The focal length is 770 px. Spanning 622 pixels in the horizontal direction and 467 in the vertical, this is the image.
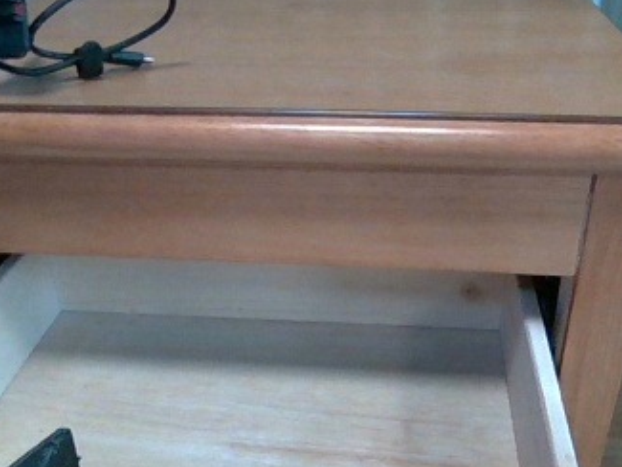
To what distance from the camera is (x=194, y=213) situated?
0.417 meters

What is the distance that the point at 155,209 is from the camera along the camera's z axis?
420mm

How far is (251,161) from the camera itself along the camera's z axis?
1.299 feet

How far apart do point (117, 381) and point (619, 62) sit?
37.3 cm

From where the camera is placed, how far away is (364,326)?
547 mm

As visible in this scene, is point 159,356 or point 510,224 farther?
point 159,356

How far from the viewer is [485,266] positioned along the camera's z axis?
41.1cm

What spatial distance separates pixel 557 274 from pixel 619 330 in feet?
0.170

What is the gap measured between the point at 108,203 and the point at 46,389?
155mm

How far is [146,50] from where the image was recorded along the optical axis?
49.5cm

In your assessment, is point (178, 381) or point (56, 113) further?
point (178, 381)

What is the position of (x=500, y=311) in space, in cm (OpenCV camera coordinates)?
(13.2, 5.4, 52.7)

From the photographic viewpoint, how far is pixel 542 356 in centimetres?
40.9

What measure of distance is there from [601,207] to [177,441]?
0.908 ft

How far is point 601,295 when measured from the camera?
41.0 cm

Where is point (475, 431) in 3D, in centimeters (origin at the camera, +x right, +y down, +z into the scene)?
(10.0, 12.0, 45.4)

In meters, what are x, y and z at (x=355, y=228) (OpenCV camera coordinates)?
(0.024, -0.002, 0.408)

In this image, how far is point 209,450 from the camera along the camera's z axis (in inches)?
17.68

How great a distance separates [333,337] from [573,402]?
168 millimetres

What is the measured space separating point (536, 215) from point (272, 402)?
0.673ft
